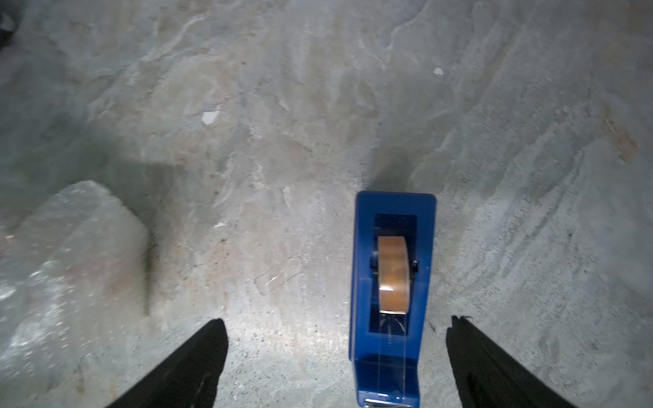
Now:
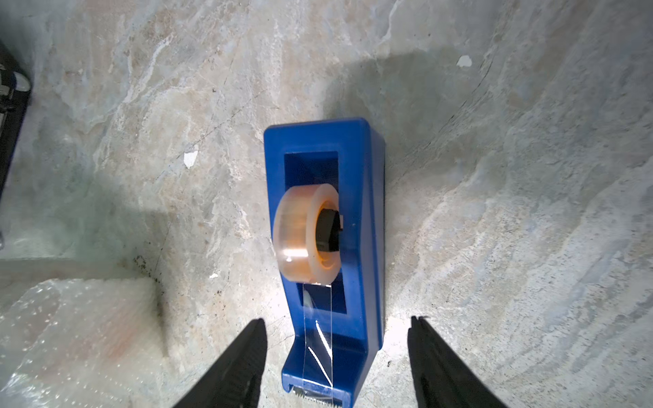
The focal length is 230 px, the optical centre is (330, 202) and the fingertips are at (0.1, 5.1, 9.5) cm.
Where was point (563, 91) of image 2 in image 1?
[493, 97]
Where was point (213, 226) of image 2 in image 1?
[225, 178]
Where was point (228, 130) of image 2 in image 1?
[253, 96]
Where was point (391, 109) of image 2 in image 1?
[390, 95]
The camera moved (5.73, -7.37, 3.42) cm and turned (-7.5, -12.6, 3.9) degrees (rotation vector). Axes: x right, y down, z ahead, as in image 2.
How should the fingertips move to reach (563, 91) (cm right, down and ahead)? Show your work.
In image 1: (493, 97)
Lens distortion: small
Corrected for the turn = (493, 97) rotated by (7.5, 12.6, -3.9) degrees = (594, 11)
Parallax in y = 11 - 91 = -80 px
Pixels from centre = 11 - 202 = -191 px
Depth = (focal length * move down - pixels from centre * move ahead) / parallax = (230 * (-7.37) - (-191) * 3.42) / (-80) = (-1695.1 - (-653.22)) / (-80) = -1041.88 / (-80) = 13.0 cm
Right of the camera ≈ 13.2 cm
Down from the camera ≈ -5.9 cm
Offset = (right, down, depth) - fingertips = (13.2, -5.9, 13.0) - (0.1, 5.1, 9.5) = (13.1, -11.0, 3.5) cm
Is that point where the fingertips would close? no
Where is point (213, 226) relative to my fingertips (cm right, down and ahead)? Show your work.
In image 1: (225, 178)
Lens distortion: small
Corrected for the turn = (225, 178) rotated by (7.5, 12.6, -3.9) degrees = (278, 155)
Parallax in y = 155 - 226 = -71 px
Pixels from centre = 155 - 202 = -47 px
Depth = (focal length * move down - pixels from centre * move ahead) / parallax = (230 * (-7.37) - (-47) * 3.42) / (-71) = (-1695.1 - (-160.74)) / (-71) = -1534.36 / (-71) = 21.6 cm
Right of the camera ≈ -11.1 cm
Down from the camera ≈ 2.1 cm
Offset = (right, down, depth) - fingertips = (-11.1, 2.1, 21.6) - (0.1, 5.1, 9.5) = (-11.2, -3.0, 12.1) cm
Is that point where the fingertips would close? no
